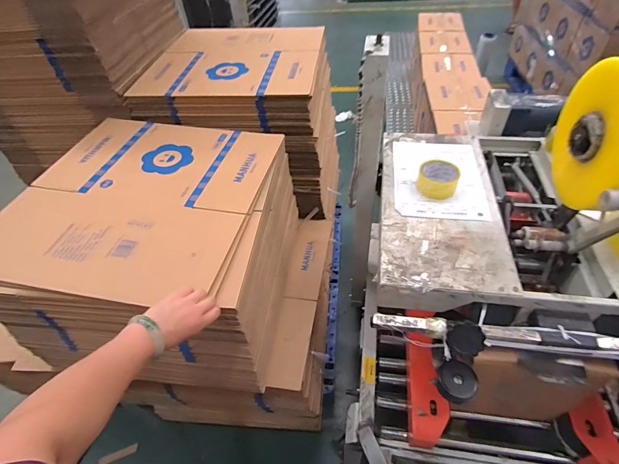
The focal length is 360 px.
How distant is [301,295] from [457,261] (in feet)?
1.74

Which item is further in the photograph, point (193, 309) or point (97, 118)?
point (97, 118)

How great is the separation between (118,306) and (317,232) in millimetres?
740

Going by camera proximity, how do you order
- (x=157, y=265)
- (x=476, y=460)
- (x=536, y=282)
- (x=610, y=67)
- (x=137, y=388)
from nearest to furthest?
(x=610, y=67) < (x=157, y=265) < (x=536, y=282) < (x=476, y=460) < (x=137, y=388)

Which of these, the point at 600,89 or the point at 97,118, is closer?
the point at 600,89

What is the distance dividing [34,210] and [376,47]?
85.6 cm

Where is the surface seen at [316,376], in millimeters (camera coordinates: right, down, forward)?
(23, 486, 1199)

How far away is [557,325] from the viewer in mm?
663

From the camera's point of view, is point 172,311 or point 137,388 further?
point 137,388

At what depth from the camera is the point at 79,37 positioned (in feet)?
3.31

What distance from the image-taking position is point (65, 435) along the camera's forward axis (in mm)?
353

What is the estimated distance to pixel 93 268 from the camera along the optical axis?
2.396ft

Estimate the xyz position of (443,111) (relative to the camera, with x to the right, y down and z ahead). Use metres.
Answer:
(0.542, -0.489, 1.442)

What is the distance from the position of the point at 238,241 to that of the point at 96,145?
23.08 inches

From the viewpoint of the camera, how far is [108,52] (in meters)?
1.10

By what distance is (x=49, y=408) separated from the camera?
1.193ft

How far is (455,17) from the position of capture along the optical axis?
7.442 feet

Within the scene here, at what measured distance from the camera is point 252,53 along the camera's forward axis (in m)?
1.33

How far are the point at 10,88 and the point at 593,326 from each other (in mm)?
1780

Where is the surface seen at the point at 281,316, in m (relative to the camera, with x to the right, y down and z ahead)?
(-0.084, 0.251, 1.070)

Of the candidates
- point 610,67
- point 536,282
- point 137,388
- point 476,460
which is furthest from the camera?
point 137,388

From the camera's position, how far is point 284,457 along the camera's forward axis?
134.8 centimetres

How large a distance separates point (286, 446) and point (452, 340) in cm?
101.7
